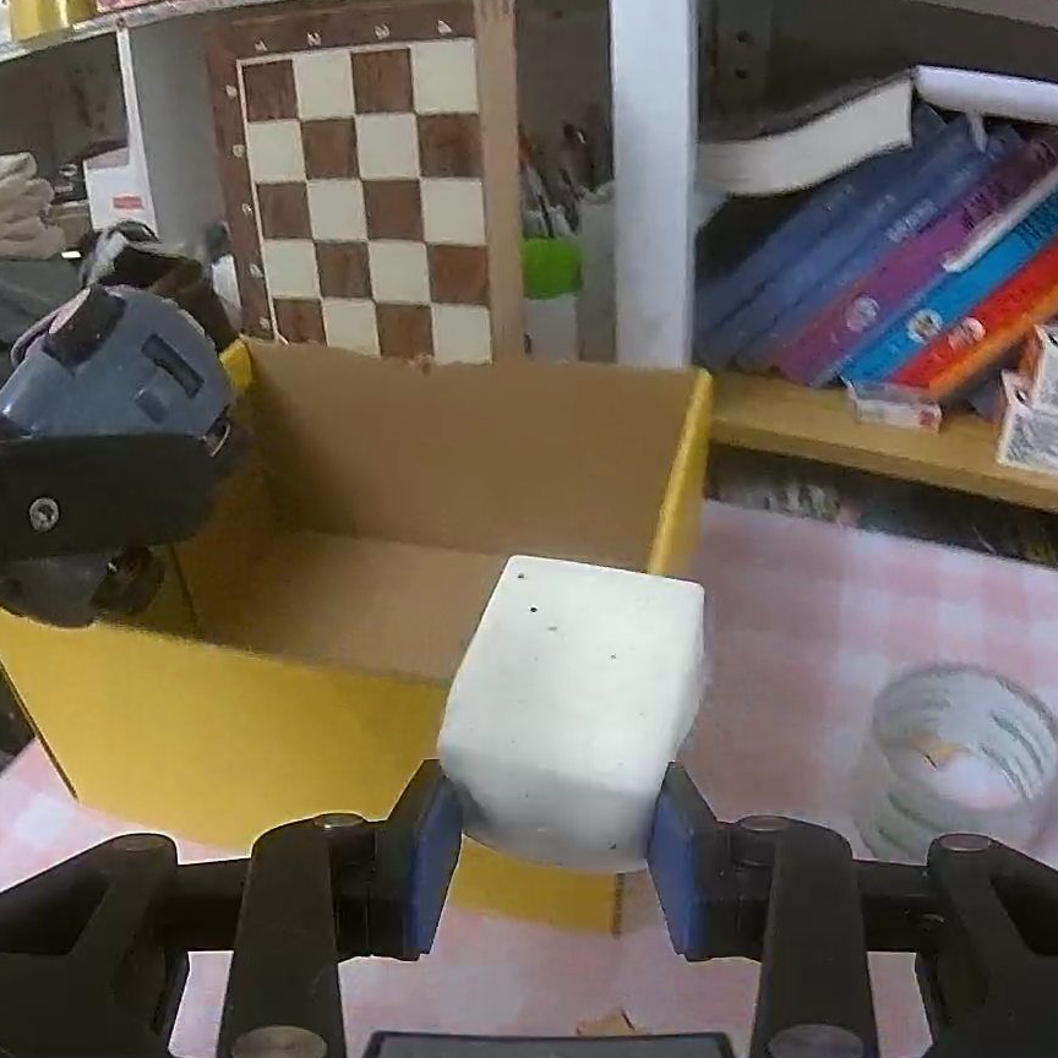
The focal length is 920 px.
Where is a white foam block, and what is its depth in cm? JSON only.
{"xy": [573, 699], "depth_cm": 14.0}
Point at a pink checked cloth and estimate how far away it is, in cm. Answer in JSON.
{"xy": [811, 610], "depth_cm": 45.2}
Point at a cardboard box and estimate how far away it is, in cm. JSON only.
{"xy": [281, 682], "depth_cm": 26.3}
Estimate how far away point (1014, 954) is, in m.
0.06
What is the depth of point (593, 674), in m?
0.14
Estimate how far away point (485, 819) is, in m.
0.14
